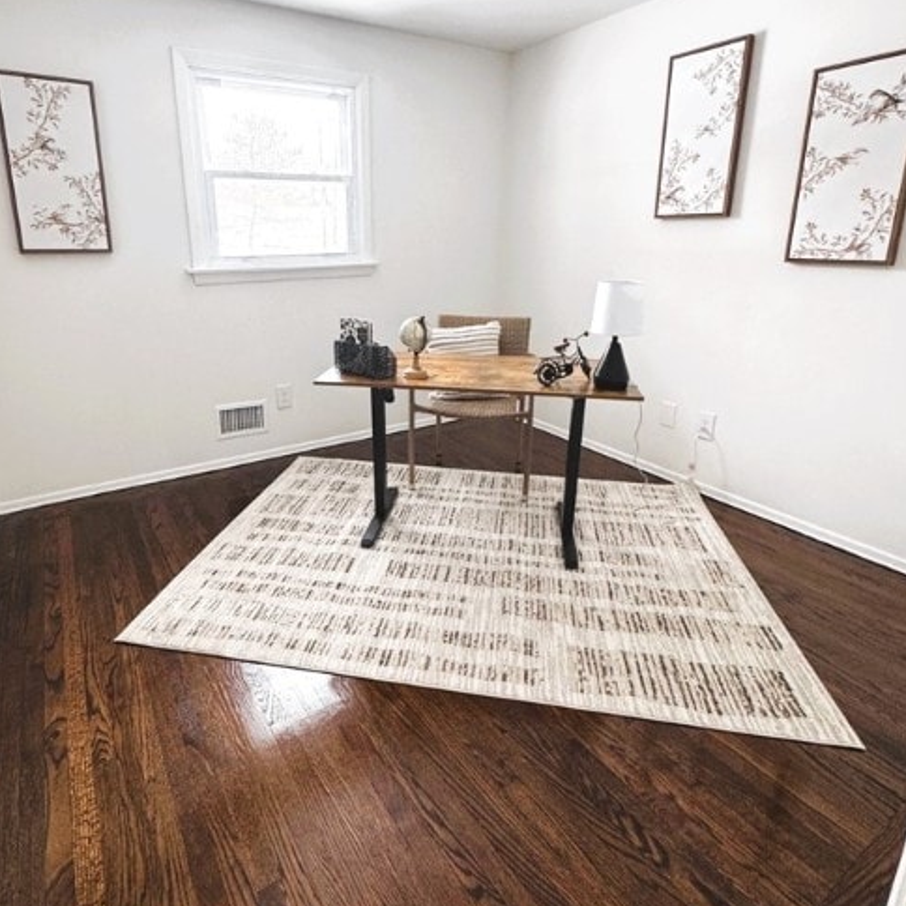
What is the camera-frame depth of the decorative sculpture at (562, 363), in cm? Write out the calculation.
Edges: (535, 369), (591, 369)
Real size parallel to the image plane ≈ 23.3 cm
Size in the image = 591 - 535 = 56 px
Focal length ≈ 560 px
Distance = focal length × real size / size in the image = 560 × 23.3 / 56 = 233.0 cm
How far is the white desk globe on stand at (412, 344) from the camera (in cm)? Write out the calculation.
Edges: (414, 316), (414, 380)
Real size parallel to the image plane ≈ 27.6 cm
Size in the image = 380 - 316 = 64 px
Distance = focal length × real size / size in the image = 560 × 27.6 / 64 = 241.5 cm
